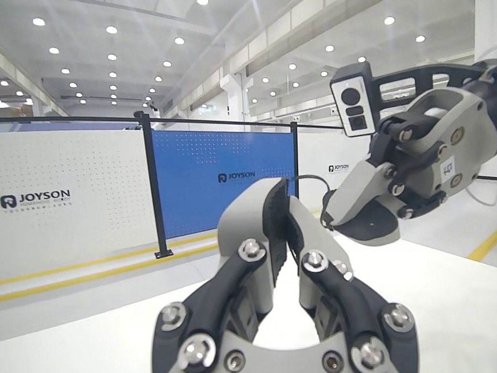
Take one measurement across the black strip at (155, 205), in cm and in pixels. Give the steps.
Physical size ≈ 112.6 cm
Endpoints: (141, 118), (164, 256)
Apparent size = √((164 − 141)² + (256 − 118)²) = 140 px
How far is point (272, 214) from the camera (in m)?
0.109
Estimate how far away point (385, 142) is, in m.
0.149
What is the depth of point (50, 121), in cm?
156.4
